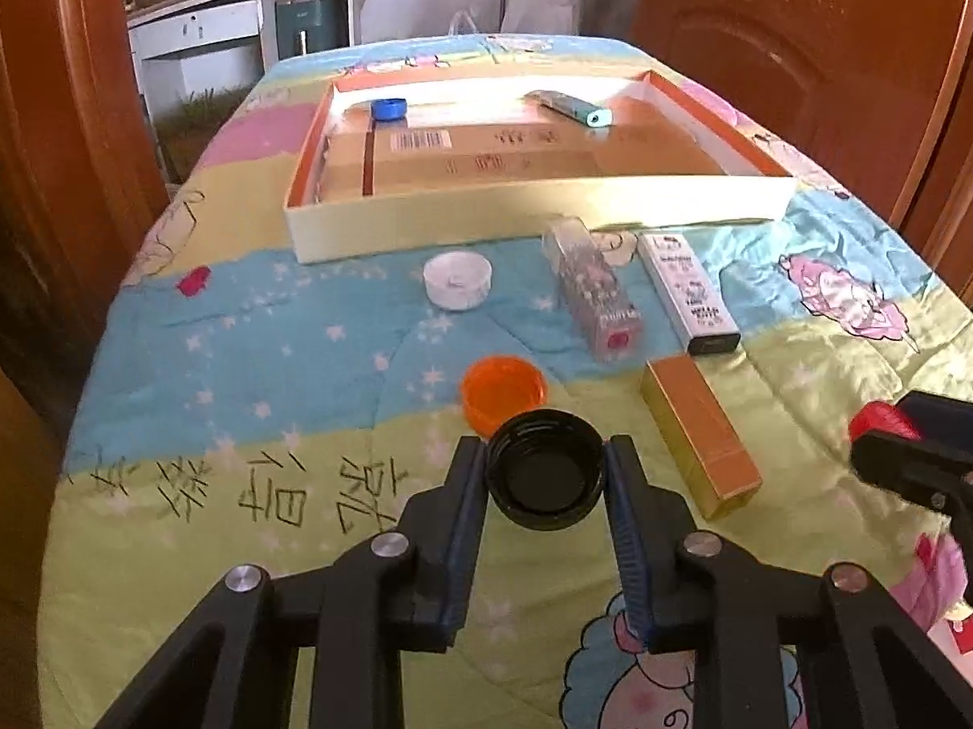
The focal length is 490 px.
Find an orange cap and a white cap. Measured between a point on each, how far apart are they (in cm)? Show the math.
Orange cap: pixel (505, 394), depth ≈ 17.7 cm
White cap: pixel (457, 281), depth ≈ 21.5 cm
Difference across the image ≈ 5.1 cm
Depth difference = 21.5 − 17.7 = 3.8 cm
Straight-line distance = √(difference across the image² + depth difference²) = √(5.1² + 3.8²) = 6.4 cm
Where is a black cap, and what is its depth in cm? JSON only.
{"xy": [545, 467], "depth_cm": 11.6}
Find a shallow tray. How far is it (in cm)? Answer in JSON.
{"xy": [537, 219], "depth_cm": 25.3}
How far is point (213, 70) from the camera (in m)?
1.469
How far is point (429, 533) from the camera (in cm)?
7.8
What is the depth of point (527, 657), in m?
0.118
